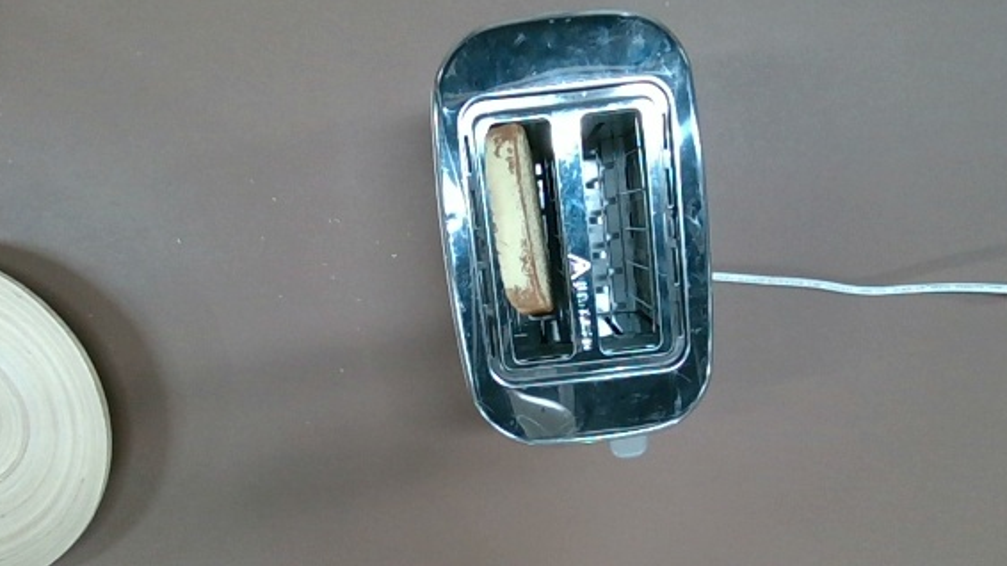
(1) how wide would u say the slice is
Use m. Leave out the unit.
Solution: 0.029
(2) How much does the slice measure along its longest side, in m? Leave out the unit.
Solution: 0.112
